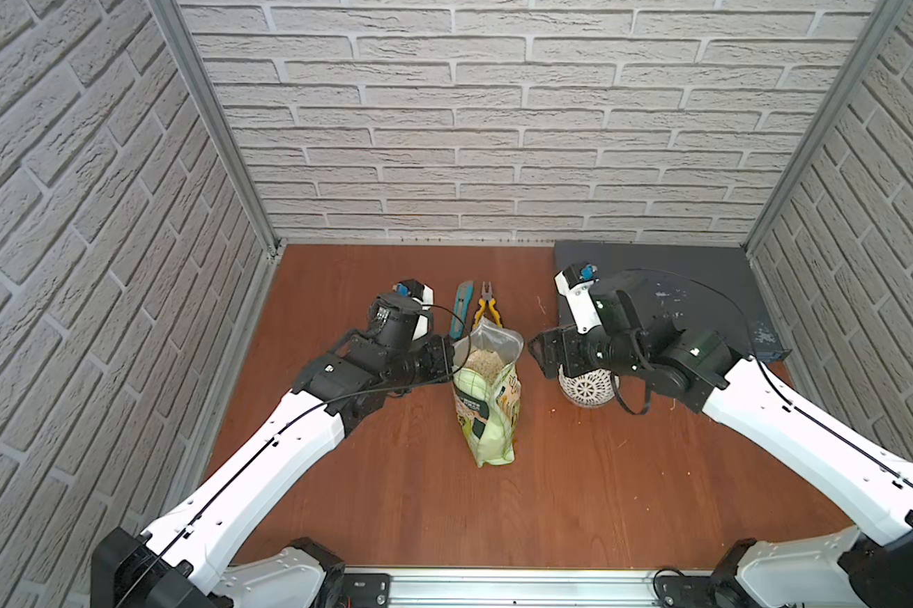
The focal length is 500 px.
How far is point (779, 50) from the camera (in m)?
0.906
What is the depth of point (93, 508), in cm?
71.3
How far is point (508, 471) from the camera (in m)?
0.886
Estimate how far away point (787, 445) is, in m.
0.468
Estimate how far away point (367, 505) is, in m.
0.847
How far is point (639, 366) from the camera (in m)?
0.552
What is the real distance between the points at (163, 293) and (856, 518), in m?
0.992
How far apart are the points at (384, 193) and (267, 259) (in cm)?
36.0
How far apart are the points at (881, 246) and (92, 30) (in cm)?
126.0
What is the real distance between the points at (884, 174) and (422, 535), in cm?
98.1
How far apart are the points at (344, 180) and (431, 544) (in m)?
0.766
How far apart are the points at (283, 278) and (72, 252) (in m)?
0.515
